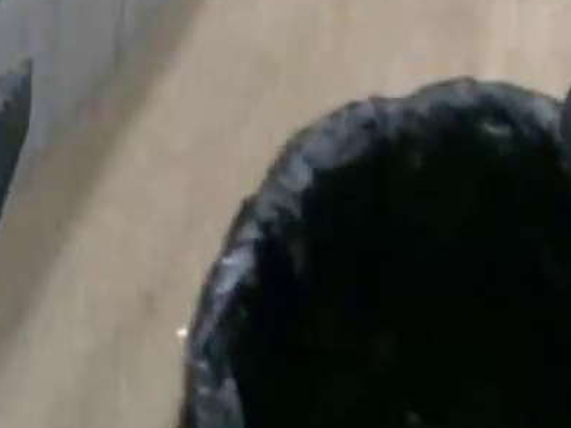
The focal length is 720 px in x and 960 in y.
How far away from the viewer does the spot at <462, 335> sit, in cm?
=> That's 45 cm.
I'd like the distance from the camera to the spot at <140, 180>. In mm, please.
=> Close to 686 mm.
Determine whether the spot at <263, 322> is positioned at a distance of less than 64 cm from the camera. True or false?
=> True
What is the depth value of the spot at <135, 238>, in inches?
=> Around 26 in.
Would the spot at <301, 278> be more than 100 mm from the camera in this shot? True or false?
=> True
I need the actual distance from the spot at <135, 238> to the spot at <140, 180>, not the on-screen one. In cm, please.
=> About 5 cm apart.
